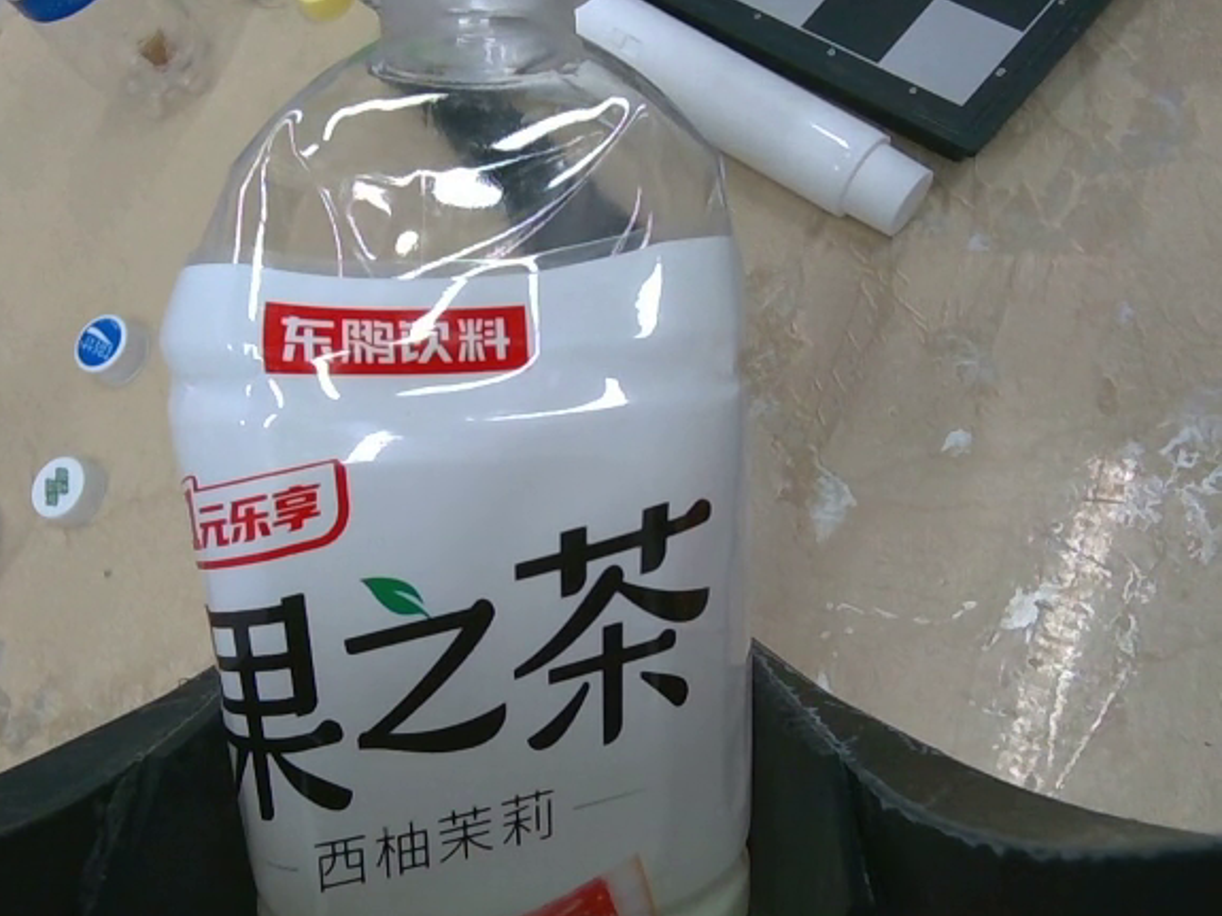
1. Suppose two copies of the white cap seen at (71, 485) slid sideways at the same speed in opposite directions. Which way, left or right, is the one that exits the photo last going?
right
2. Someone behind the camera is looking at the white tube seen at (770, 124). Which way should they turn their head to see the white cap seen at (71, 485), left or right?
left
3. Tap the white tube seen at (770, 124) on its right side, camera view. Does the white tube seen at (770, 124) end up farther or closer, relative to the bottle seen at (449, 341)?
closer
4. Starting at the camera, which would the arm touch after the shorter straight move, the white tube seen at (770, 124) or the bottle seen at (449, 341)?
the bottle
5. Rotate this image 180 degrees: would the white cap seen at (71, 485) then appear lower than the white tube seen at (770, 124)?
no
